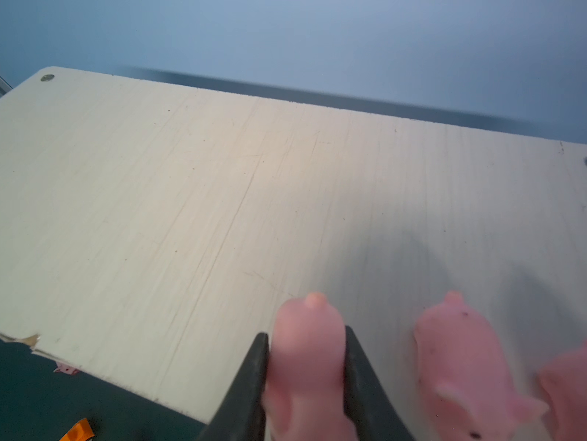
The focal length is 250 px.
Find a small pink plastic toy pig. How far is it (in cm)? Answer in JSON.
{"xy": [474, 405], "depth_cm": 8.0}
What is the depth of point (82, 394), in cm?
40.0
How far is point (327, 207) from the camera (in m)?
0.15
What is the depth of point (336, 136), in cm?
18.6
